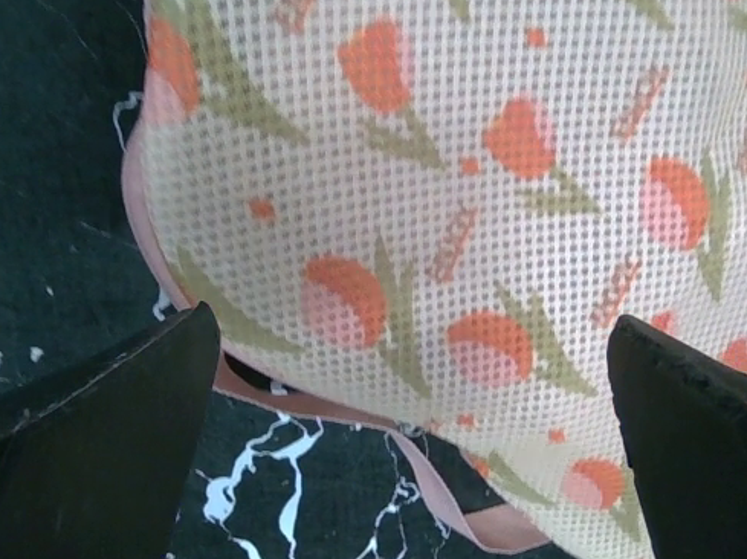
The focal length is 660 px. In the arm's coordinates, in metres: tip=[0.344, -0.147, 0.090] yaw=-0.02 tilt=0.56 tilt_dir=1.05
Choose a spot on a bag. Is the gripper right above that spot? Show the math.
Bag: pixel (485, 145)
Spot straight below the gripper: (383, 281)
Error right in the image ≈ 0.027 m
Error up in the image ≈ 0.033 m
Image right, in the arm's axes = (cos(yaw), sin(yaw)) = (cos(-0.02), sin(-0.02)) = (1.000, -0.020)
Image up, in the arm's axes = (-sin(yaw), cos(yaw)) = (0.020, 1.000)
Move = error right · image right + error up · image up = 0.027 · (1.000, -0.020) + 0.033 · (0.020, 1.000) = (0.028, 0.032) m
Target = tip + move = (0.344, -0.147) + (0.028, 0.032) = (0.372, -0.115) m
Distance to move = √(0.028² + 0.032²) = 0.043 m
Lined up (within 0.02 m)? 0.043 ≥ 0.02, so no
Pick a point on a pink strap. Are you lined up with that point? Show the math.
Pink strap: pixel (494, 527)
Spot straight below the gripper: (383, 281)
Error right in the image ≈ 0.054 m
Error up in the image ≈ -0.143 m
Image right, in the arm's axes = (cos(yaw), sin(yaw)) = (cos(-0.02), sin(-0.02)) = (1.000, -0.020)
Image up, in the arm's axes = (-sin(yaw), cos(yaw)) = (0.020, 1.000)
Move = error right · image right + error up · image up = 0.054 · (1.000, -0.020) + (-0.143) · (0.020, 1.000) = (0.051, -0.144) m
Target = tip + move = (0.344, -0.147) + (0.051, -0.144) = (0.395, -0.291) m
Distance to move = √(0.051² + (-0.144)²) = 0.153 m
Lined up (within 0.02 m)? 0.153 ≥ 0.02, so no
